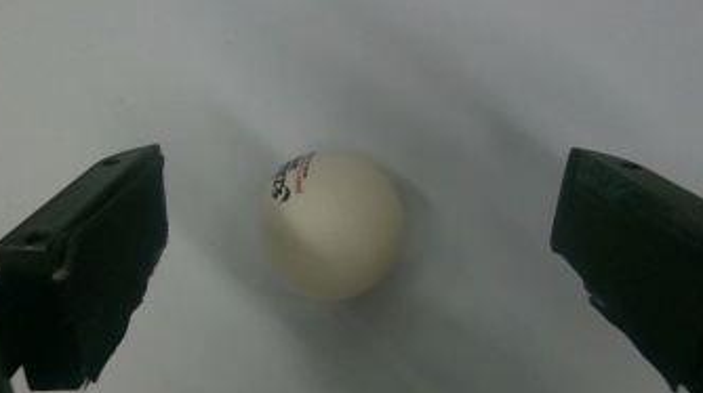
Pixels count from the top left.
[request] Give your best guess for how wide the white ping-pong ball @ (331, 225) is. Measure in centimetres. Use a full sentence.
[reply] From the image, the width of the white ping-pong ball @ (331, 225) is estimated at 3.5 cm.
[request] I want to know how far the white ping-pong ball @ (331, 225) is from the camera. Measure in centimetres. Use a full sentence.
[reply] The distance between the camera and the white ping-pong ball @ (331, 225) comes out to 10.9 cm.
